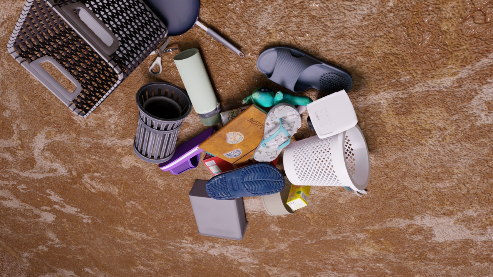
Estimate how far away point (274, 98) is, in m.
0.93
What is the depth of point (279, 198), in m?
1.17
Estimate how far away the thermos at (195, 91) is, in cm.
104.5
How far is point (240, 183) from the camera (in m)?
1.10
